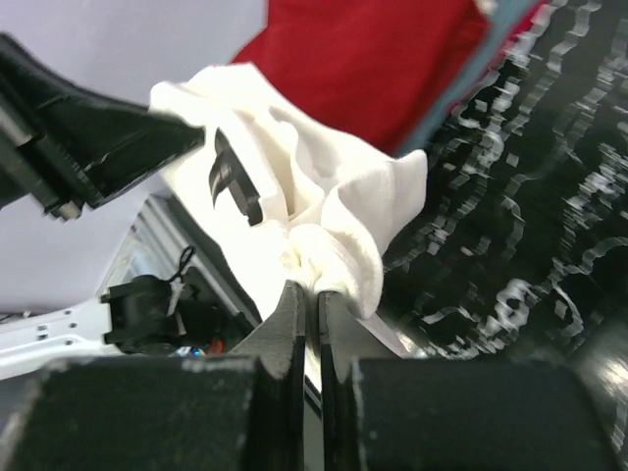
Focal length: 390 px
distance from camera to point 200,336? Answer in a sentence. Point 200,336 lies at roughly 49.4 centimeters from the camera.
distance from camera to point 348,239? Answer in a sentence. Point 348,239 lies at roughly 14.3 centimeters from the camera.
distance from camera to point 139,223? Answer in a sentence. Point 139,223 lies at roughly 71.6 centimeters from the camera.
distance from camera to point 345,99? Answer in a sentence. Point 345,99 lies at roughly 36.4 centimeters from the camera.
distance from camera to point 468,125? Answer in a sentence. Point 468,125 lies at roughly 39.0 centimeters from the camera.
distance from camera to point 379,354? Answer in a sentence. Point 379,354 lies at roughly 7.8 centimeters from the camera.
